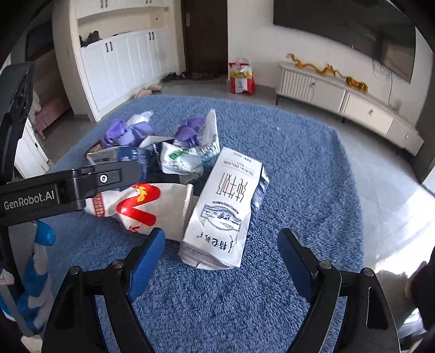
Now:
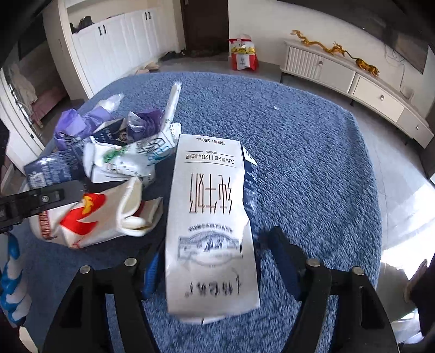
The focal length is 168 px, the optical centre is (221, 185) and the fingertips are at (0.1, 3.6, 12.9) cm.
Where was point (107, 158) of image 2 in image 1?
[174, 156]
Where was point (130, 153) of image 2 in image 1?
[192, 154]
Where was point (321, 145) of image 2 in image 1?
[312, 153]
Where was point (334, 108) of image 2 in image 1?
[322, 127]
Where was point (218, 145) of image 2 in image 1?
[246, 161]
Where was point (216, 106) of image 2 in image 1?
[234, 126]
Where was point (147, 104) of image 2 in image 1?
[176, 122]
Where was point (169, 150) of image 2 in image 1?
[216, 155]
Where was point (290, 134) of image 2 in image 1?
[289, 147]
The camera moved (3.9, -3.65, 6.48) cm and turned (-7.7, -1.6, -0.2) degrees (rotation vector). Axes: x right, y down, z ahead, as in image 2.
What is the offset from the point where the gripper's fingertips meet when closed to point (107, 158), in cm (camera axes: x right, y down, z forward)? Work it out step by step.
In image 1: (174, 156)
Lens distortion: too large to triangulate
Depth by eye: about 11.0 cm
Right of the camera: about -9.0 cm
Down from the camera: about -2.1 cm
From the fingertips = (right, down, depth) - fingertips = (-9.0, -2.1, 11.0) - (0.1, 3.6, 12.9) = (-9.1, -5.7, -1.9) cm
Would closing now pinch that exact spot? no
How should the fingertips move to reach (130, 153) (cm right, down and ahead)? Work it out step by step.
In image 1: (192, 154)
Lens distortion: too large to triangulate
Depth by eye: about 11.4 cm
Right of the camera: about -7.0 cm
Down from the camera: about -2.5 cm
From the fingertips = (right, down, depth) - fingertips = (-7.0, -2.5, 11.4) - (0.1, 3.6, 12.9) = (-7.1, -6.1, -1.5) cm
Would closing now pinch that exact spot? no
